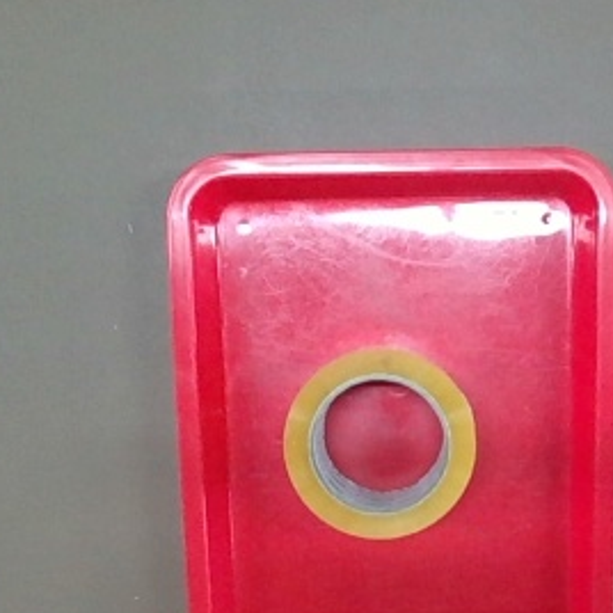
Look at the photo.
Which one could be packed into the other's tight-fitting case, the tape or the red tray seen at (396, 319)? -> the tape
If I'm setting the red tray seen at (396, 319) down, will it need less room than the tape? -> no
